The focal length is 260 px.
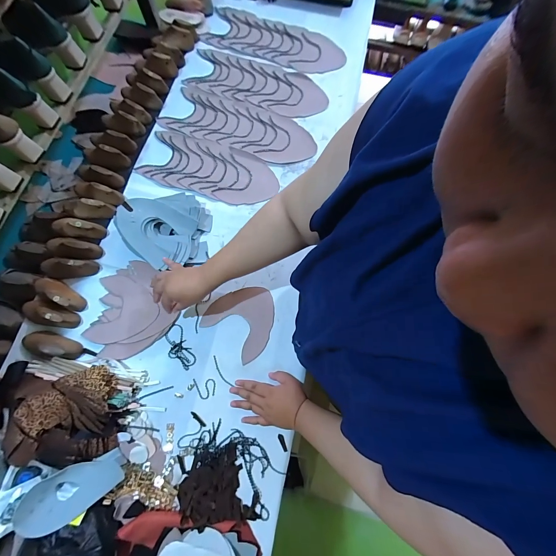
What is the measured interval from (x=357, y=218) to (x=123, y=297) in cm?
62.2

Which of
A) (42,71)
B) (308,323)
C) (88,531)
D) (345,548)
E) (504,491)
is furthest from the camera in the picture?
(345,548)

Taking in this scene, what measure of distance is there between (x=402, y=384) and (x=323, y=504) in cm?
122.0

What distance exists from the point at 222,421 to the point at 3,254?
0.871 meters

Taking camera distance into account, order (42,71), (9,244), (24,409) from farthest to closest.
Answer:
1. (9,244)
2. (42,71)
3. (24,409)

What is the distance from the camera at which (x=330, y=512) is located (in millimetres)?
1056

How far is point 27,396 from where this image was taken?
527mm

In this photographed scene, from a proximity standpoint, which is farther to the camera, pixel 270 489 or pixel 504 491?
pixel 270 489

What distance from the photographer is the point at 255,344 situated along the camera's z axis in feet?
2.065

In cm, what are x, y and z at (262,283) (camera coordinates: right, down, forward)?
(-4.0, 1.4, 66.6)

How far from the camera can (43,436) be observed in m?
0.523

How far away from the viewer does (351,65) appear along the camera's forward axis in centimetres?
85.7

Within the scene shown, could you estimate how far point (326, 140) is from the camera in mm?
783

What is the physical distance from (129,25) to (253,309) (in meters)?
1.237

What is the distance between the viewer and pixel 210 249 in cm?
68.9

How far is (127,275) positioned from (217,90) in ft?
2.077

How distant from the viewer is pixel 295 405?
1.779 ft

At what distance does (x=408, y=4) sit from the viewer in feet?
3.654

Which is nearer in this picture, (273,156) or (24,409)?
(24,409)

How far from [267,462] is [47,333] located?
58.9cm

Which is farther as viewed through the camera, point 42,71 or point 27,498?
point 42,71

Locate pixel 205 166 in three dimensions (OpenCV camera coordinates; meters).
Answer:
(-0.207, -0.320, 0.752)

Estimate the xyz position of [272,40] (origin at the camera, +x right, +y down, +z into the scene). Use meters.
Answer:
(-0.018, -0.787, 0.871)
